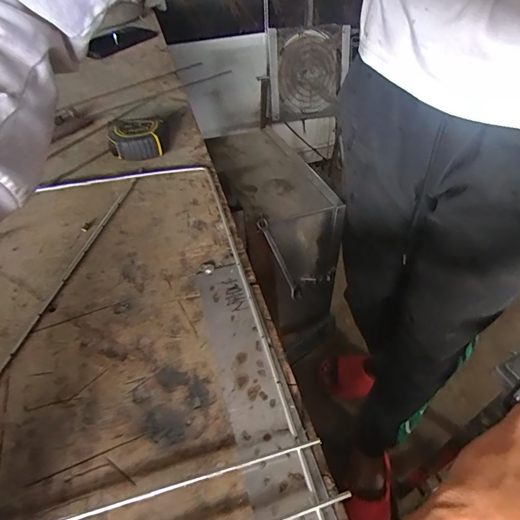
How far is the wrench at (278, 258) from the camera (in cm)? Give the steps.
Opposite edges: (259, 217), (298, 298)
Actual size across the view ≈ 14.0 cm
Apparent size = sqrt((298 - 259)^2 + (298 - 217)^2) = 90 px
Focal length ≈ 380 px
Depth = focal length * actual size / apparent size = 380 * 14.0 / 90 = 59.1 cm
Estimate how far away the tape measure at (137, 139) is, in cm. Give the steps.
Opposite edges: (107, 132), (166, 132)
Actual size across the view ≈ 7.6 cm
Apparent size = 166 - 107 = 59 px
Depth = focal length * actual size / apparent size = 380 * 7.6 / 59 = 48.9 cm
